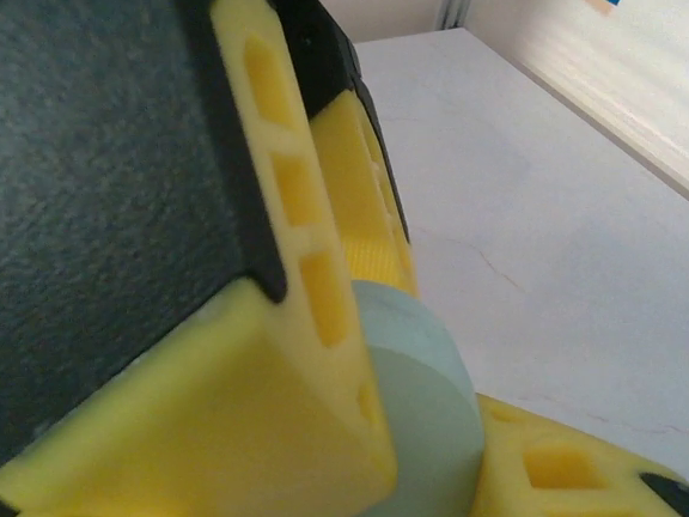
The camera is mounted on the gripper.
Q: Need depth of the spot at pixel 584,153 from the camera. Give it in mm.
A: Roughly 589 mm
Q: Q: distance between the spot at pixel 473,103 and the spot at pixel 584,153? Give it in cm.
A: Roughly 15.6 cm
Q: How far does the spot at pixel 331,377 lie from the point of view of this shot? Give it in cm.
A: Roughly 4.6 cm
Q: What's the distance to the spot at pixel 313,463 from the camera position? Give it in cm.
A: Roughly 5.2 cm
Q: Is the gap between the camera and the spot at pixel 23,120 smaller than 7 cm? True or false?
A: True
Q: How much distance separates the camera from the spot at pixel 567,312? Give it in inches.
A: Roughly 16.9 in
